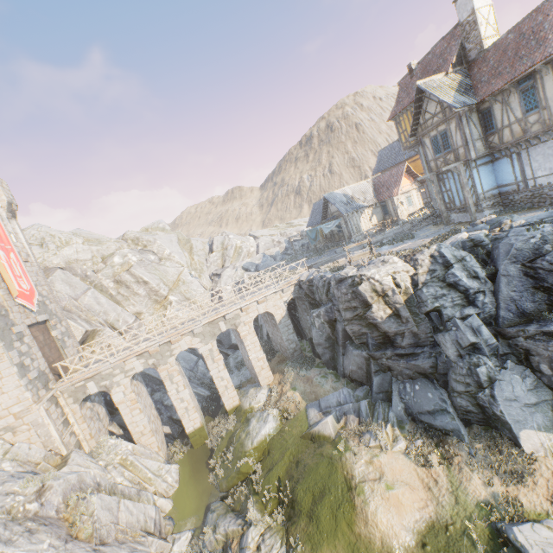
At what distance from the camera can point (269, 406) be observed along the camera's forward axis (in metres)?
17.9

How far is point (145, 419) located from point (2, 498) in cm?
875

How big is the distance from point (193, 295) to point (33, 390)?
879 inches

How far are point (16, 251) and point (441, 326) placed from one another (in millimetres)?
26685

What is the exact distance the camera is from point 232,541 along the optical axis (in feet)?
39.8

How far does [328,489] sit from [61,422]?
1485 cm

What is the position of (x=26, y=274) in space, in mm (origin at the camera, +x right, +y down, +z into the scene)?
(-17090, -148, 18891)

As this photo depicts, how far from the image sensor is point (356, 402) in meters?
16.1

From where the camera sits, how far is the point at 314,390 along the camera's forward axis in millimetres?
18469

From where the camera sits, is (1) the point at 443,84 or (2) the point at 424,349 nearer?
(2) the point at 424,349

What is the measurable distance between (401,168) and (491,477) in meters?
29.2

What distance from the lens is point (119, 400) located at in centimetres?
1783

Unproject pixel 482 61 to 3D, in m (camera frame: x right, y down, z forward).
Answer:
(12.95, -13.49, 17.38)

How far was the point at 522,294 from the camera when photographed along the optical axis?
38.8ft

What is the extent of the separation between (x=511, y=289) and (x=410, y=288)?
3934mm

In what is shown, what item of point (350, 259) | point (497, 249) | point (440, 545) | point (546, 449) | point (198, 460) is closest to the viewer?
point (440, 545)

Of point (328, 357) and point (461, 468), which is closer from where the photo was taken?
point (461, 468)

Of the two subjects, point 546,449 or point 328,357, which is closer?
point 546,449

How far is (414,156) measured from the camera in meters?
33.2

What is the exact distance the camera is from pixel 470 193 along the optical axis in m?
18.4

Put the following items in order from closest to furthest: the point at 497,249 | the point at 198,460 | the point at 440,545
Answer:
the point at 440,545
the point at 497,249
the point at 198,460

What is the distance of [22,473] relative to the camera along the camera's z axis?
11086 mm

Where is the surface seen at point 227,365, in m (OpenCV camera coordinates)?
(-5.18, 9.48, 29.31)
